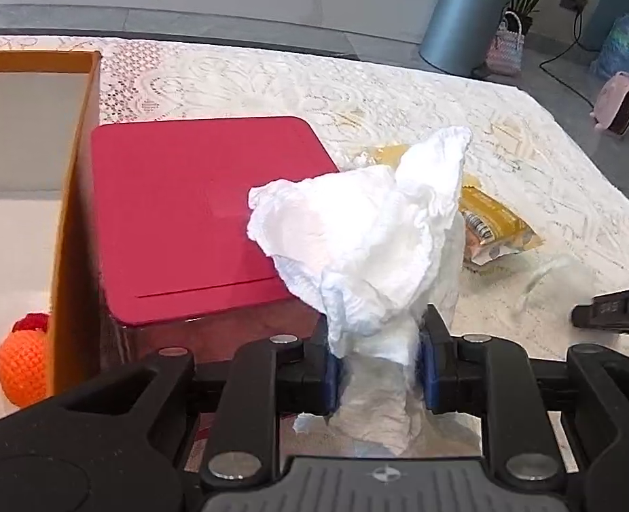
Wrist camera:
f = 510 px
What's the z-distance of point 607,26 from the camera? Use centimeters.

210.5 centimeters

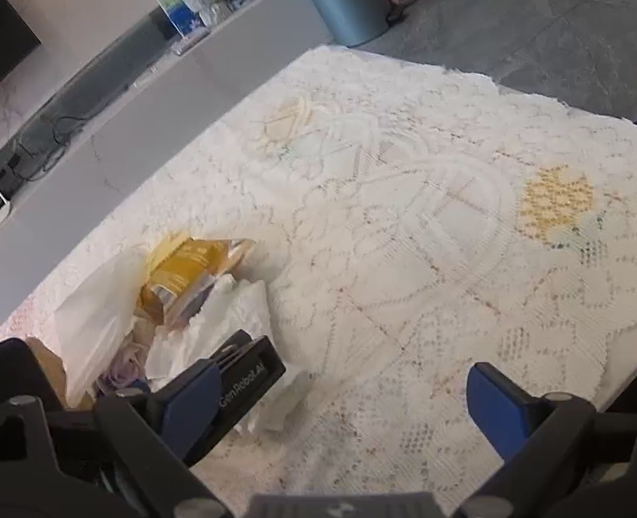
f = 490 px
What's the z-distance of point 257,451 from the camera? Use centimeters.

26.1 centimeters

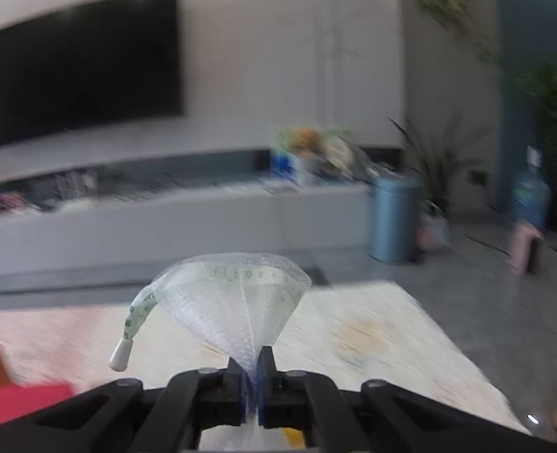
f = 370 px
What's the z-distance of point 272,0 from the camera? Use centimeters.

161.0 centimeters

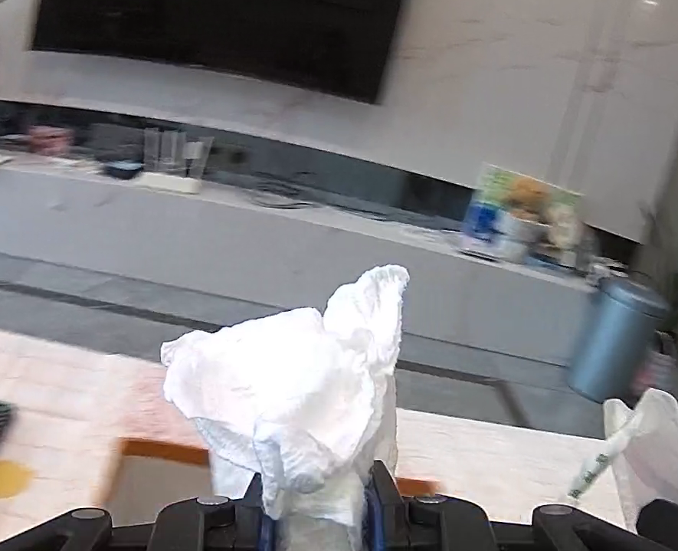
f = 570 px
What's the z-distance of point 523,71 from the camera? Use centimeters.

177.0 centimeters

